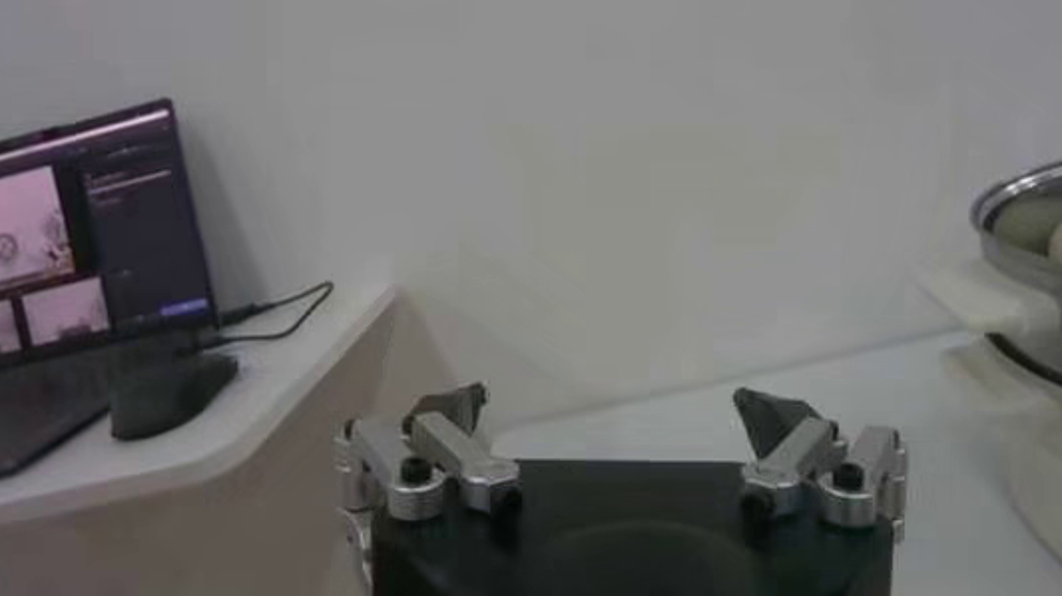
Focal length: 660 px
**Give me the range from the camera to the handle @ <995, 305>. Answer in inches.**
14.6 inches.

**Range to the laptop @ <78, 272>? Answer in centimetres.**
69.6 centimetres.

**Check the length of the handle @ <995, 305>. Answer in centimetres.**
8.0 centimetres.

